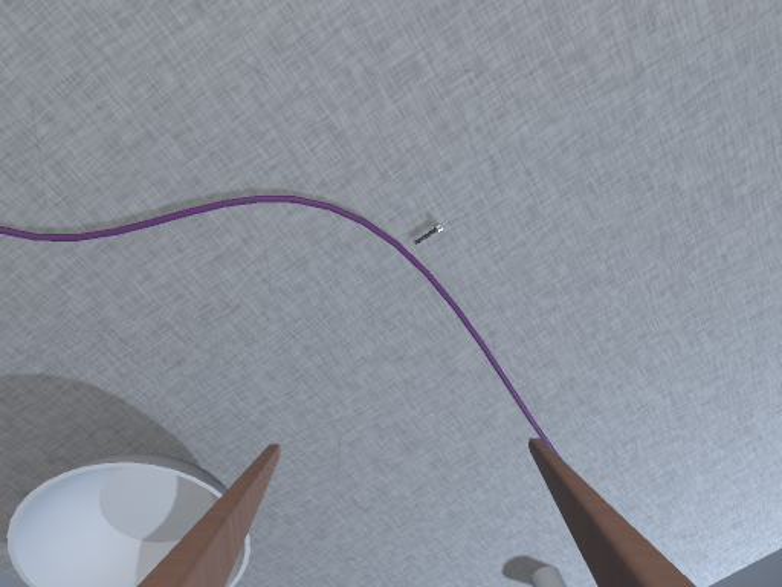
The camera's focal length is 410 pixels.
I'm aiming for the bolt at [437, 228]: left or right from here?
Right.
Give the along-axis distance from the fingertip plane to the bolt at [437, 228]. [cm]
11 cm.
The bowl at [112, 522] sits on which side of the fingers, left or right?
Left.
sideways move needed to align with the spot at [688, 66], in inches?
Right: 6 in.
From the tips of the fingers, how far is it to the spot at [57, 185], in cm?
21 cm.
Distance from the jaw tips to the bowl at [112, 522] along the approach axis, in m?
0.12 m.
